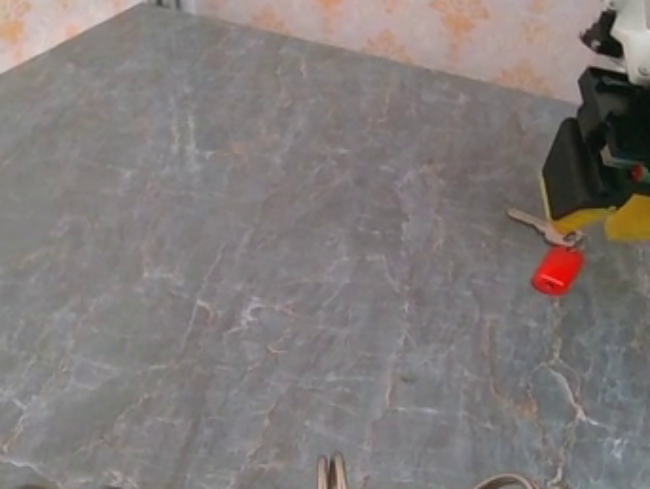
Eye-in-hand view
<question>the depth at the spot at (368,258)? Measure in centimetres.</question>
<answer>Estimated at 47.5 cm.</answer>
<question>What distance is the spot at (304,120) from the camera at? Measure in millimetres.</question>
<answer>That's 615 mm.</answer>
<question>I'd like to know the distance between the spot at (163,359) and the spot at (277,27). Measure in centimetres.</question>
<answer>Around 52.0 cm.</answer>
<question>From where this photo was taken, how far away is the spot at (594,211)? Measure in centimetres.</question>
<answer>The depth is 41.6 cm.</answer>
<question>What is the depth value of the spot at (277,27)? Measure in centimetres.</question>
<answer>It's about 83.0 cm away.</answer>
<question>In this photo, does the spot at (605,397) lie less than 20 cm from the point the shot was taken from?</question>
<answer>No.</answer>
